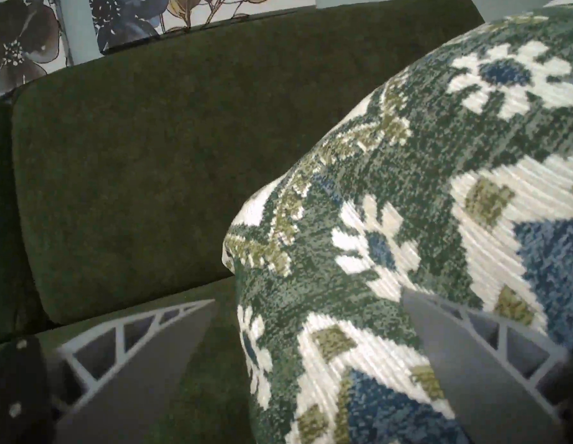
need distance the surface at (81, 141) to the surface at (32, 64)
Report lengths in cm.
It's about 56 centimeters.

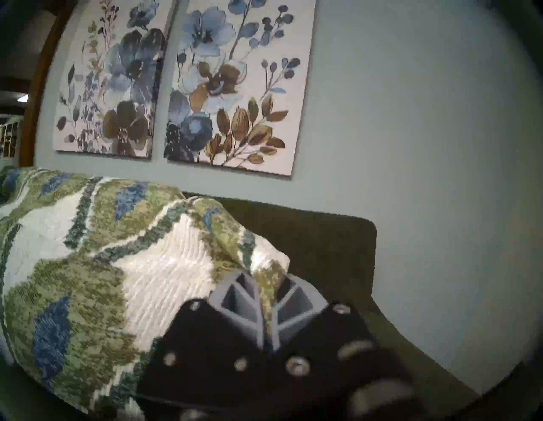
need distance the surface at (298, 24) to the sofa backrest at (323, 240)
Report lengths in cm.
It's about 92 centimeters.

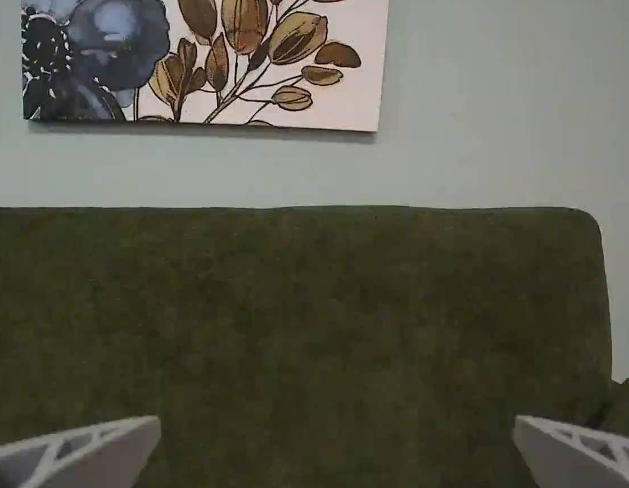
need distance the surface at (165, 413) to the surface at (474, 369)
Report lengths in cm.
It's about 39 centimeters.

